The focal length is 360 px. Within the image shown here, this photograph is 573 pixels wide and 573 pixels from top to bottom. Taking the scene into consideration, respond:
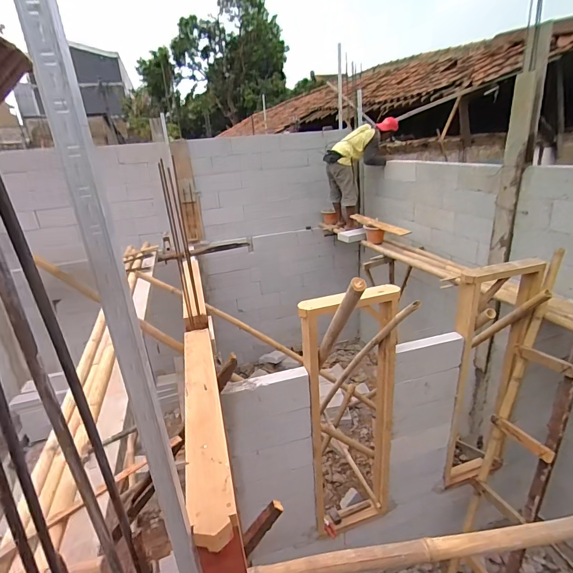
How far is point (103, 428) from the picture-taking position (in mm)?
1450

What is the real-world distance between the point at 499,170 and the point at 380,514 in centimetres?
233.6

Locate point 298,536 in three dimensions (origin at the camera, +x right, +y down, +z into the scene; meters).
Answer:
(0.068, 1.444, 2.070)

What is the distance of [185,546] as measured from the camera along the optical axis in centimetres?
68.9

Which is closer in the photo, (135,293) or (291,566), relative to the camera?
(291,566)

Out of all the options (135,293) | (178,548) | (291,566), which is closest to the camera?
(178,548)

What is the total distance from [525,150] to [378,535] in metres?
2.468

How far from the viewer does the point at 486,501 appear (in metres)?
2.066

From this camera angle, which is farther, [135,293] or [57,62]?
[135,293]

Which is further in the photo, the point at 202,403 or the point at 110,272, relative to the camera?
the point at 202,403

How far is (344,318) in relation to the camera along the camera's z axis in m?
1.417

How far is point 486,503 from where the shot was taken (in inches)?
81.48

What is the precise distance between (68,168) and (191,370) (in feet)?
2.949

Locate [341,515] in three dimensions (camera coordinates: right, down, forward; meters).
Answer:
(0.323, 1.353, 2.120)

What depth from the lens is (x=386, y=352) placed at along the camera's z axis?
1.819 metres

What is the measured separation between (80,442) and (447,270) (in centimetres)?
249.2

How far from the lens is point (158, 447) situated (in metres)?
0.603

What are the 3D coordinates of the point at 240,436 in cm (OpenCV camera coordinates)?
(-22.4, 72.8, 174.2)

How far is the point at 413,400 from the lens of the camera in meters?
2.114

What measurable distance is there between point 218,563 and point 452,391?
1670 mm

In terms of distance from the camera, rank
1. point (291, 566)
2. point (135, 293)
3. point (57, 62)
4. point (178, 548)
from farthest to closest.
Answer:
point (135, 293) → point (291, 566) → point (178, 548) → point (57, 62)

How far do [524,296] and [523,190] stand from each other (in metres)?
0.736

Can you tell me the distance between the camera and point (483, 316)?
5.956 feet
